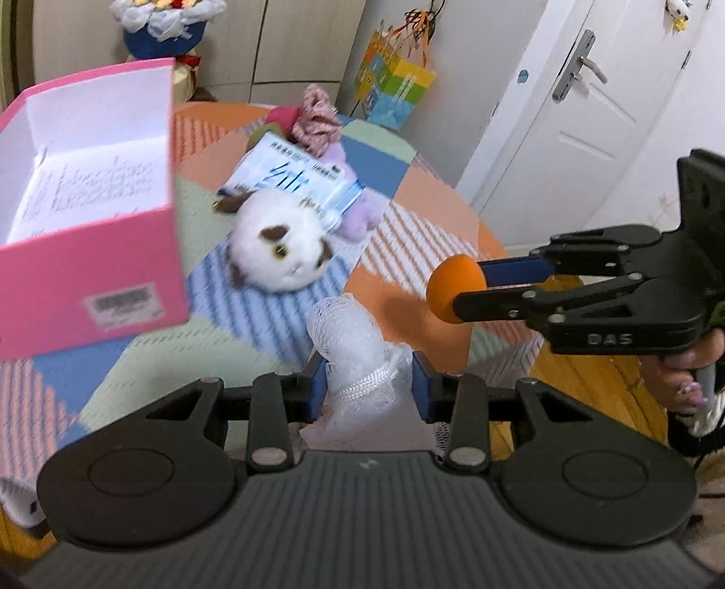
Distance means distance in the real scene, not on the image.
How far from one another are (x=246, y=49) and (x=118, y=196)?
821 millimetres

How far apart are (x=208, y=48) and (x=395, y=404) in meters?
1.045

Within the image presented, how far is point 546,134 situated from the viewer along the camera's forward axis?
0.761 metres

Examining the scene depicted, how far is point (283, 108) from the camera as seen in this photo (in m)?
0.364

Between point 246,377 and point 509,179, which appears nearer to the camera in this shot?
point 246,377

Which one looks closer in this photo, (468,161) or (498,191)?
(468,161)

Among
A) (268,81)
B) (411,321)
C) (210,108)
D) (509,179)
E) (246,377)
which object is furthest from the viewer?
(268,81)

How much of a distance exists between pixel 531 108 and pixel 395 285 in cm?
66.2

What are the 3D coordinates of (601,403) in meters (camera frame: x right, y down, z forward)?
(0.973, 0.513, 1.078)

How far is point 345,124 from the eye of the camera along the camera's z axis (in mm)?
523

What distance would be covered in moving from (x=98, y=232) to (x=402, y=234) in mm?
290

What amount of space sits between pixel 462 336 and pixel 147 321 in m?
0.253

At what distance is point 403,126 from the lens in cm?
89.2

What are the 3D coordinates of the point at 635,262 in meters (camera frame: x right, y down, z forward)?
(0.162, -0.010, 0.155)

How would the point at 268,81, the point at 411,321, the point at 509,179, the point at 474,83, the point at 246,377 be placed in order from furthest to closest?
the point at 268,81 > the point at 509,179 > the point at 474,83 > the point at 411,321 > the point at 246,377

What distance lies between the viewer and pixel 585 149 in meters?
0.875

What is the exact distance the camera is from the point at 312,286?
281 millimetres

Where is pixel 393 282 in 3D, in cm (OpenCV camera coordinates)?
(2.6, 0.3, 31.0)

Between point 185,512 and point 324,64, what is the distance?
1.239 meters

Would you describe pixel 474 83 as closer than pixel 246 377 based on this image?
No

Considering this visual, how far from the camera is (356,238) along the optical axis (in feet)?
1.070

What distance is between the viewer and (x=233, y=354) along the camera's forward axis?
219 millimetres

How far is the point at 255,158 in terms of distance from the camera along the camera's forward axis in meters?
0.307
